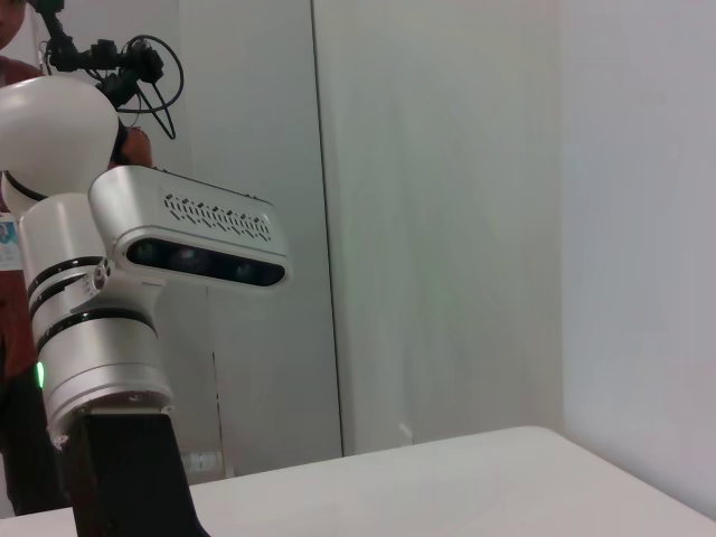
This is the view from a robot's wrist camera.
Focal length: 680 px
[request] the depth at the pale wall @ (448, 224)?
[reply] It's about 135.1 cm away.
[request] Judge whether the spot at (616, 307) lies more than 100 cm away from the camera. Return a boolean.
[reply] False
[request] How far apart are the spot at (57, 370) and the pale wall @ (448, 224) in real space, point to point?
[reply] About 103.0 cm, straight-line.
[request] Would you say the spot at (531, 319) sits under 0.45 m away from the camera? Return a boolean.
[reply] False
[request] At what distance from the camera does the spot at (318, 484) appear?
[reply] I'd estimate 64.7 cm.
